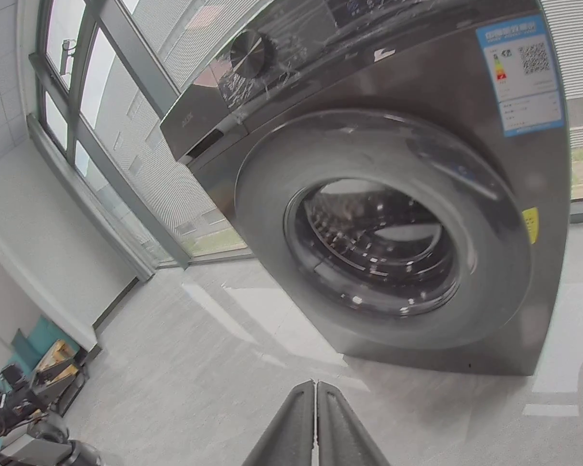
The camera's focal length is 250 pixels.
Identify the one closer to the camera: the point at [431, 328] or the point at [120, 121]. Reply in plain English.

Closer: the point at [431, 328]

What depth would a depth sensor at the camera report for the point at [508, 114]? Reply in plain English.

The depth is 178 mm.

Let me know the depth of the point at [144, 171]. Reply in plain English.

Estimated at 1933 mm.

Estimate how far the point at [502, 418] lies from the point at [120, 121] in the physical scene. Reply in plain English.

Close to 2577 mm.

Is the point at [502, 418] nearer the camera than the point at [400, 392], or is it the reverse? Reply in plain English.

It's the point at [502, 418].

What's the distance to the point at [268, 131] from the camera position? Reply in plain English.

About 338 mm.

